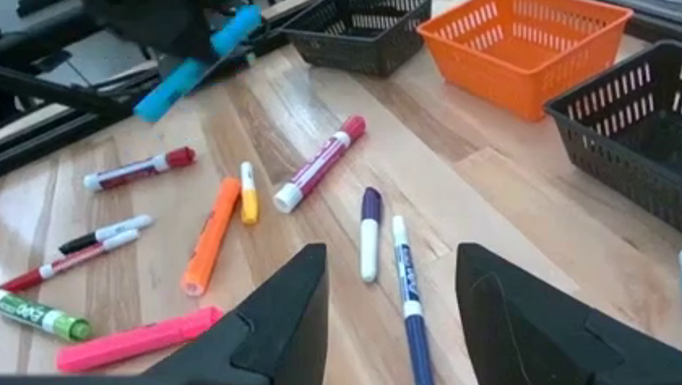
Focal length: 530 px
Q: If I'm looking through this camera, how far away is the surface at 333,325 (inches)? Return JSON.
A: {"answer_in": 13.3}
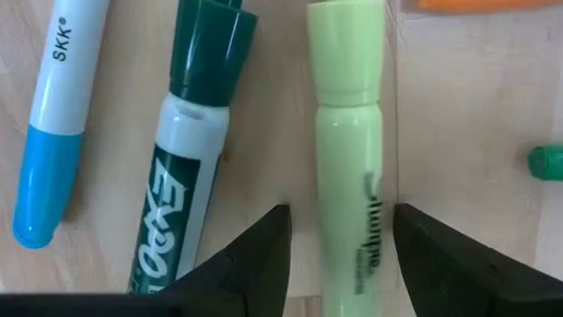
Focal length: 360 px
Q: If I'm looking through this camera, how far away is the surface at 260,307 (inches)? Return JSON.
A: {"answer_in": 2.7}
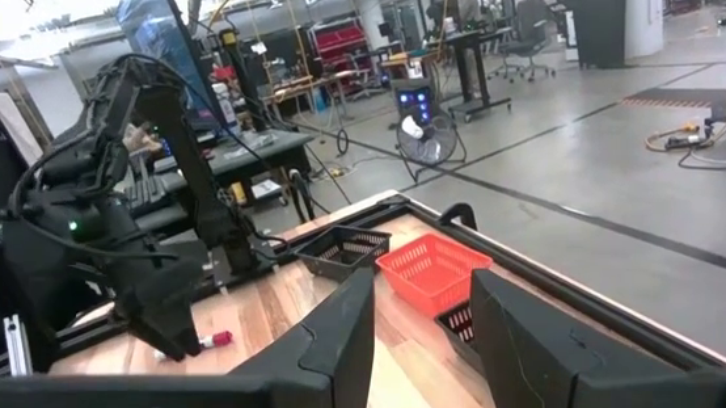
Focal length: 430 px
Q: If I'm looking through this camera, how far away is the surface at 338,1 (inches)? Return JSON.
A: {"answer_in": 197.8}
